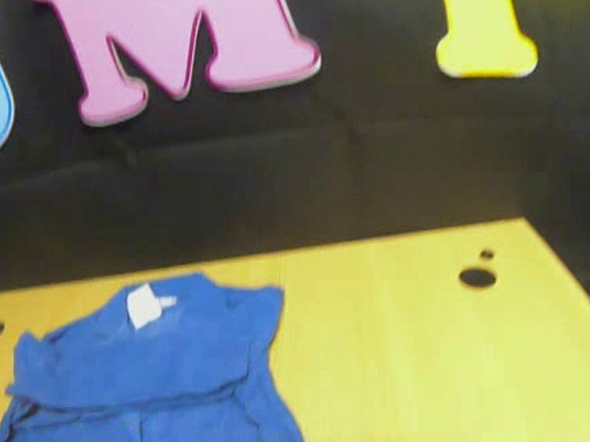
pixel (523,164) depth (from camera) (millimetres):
663
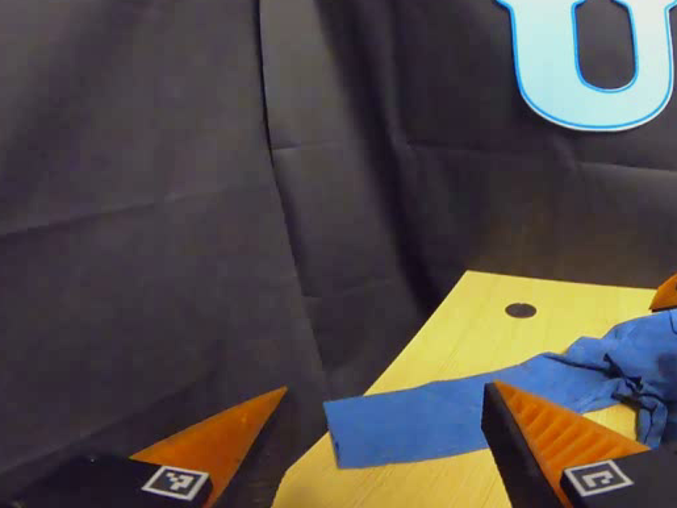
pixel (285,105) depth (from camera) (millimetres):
779
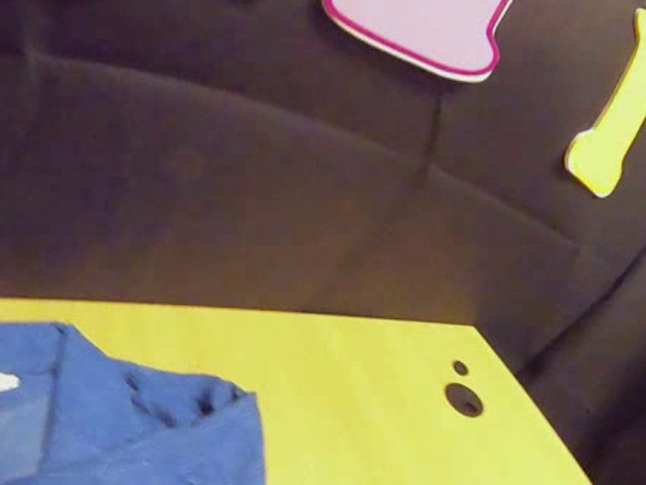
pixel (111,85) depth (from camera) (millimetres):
265
